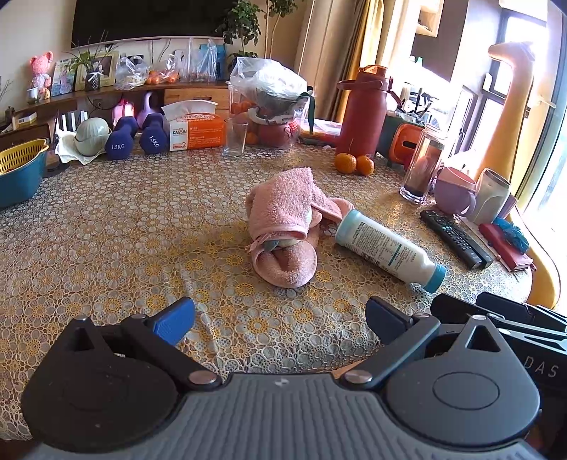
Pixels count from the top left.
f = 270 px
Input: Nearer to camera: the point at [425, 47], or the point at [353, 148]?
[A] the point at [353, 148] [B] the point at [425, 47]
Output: [A]
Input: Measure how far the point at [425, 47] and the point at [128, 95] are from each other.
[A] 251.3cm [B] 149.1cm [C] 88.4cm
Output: [A]
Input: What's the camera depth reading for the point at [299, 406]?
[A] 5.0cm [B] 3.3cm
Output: [A]
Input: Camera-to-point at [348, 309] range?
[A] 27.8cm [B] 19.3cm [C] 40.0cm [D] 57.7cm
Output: [A]
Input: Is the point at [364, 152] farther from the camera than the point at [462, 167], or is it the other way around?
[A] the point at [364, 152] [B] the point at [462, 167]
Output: [B]
